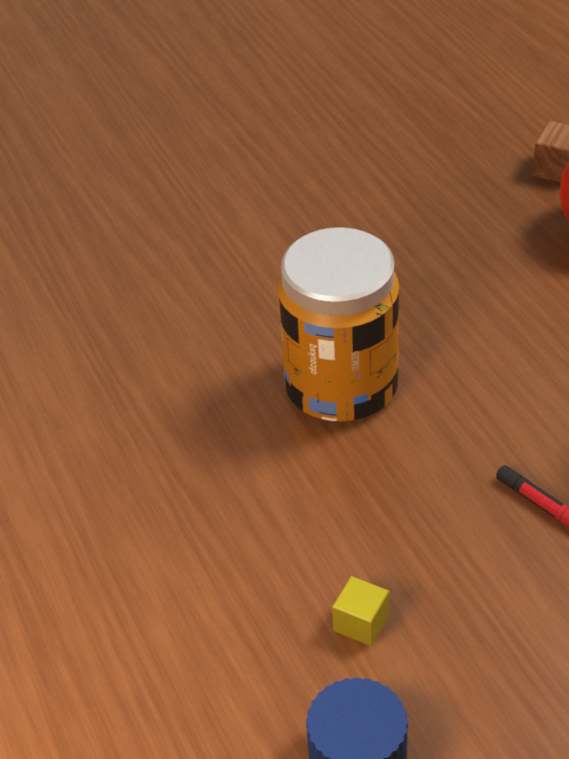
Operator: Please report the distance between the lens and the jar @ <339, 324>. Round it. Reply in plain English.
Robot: In this image, the depth of the jar @ <339, 324> is roughly 81 cm.
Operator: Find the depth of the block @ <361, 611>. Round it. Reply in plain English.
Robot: The depth at the block @ <361, 611> is 75 cm.
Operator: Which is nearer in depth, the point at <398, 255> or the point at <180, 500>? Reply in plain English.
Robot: Between the point at <398, 255> and the point at <180, 500>, the lens is nearest to the point at <180, 500>.
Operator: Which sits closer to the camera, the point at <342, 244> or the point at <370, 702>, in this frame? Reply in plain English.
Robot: Between the point at <370, 702> and the point at <342, 244>, the nearer to the camera turns out to be the point at <370, 702>.
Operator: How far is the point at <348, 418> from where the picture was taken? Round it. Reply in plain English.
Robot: From where the picture was taken, the point at <348, 418> is about 87 cm away.
